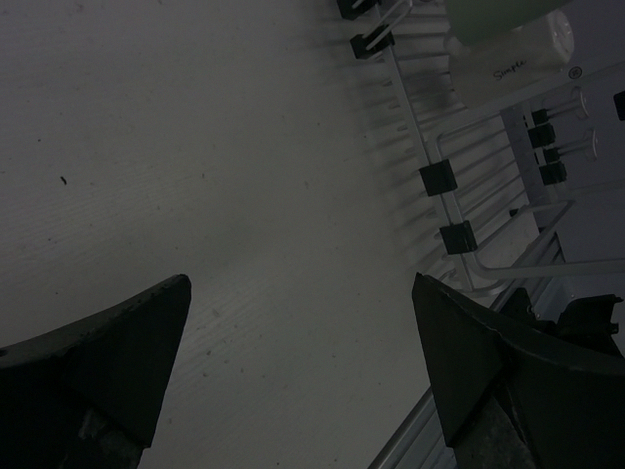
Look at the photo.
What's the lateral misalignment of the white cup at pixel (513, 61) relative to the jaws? 22.3cm to the right.
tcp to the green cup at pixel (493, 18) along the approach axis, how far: About 27.6cm.
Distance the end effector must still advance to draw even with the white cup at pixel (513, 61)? About 33.5cm.
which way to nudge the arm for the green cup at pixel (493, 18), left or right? Right.
